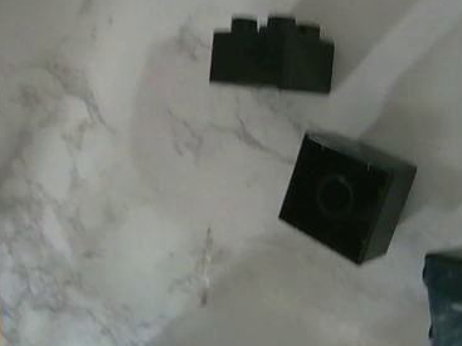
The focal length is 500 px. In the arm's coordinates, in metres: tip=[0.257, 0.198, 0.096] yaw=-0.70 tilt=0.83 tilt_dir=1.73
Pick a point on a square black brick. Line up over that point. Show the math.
Square black brick: pixel (348, 195)
Spot straight below the gripper: (411, 250)
Offset right in the picture ~ -0.010 m
Offset up in the picture ~ 0.019 m
Picture right, in the arm's axes = (cos(yaw), sin(yaw)) = (cos(-0.70), sin(-0.70)) = (0.765, -0.644)
Picture up, in the arm's axes = (-sin(yaw), cos(yaw)) = (0.644, 0.765)
Move = offset right * picture right + offset up * picture up = -0.010 * (0.765, -0.644) + 0.019 * (0.644, 0.765) = (0.005, 0.021) m
Goal = tip + move = (0.257, 0.198) + (0.005, 0.021) = (0.262, 0.219) m
Distance to move = sqrt(0.005**2 + 0.021**2) = 0.022 m
Lined up already (within 0.02 m)? 0.022 >= 0.02, so no
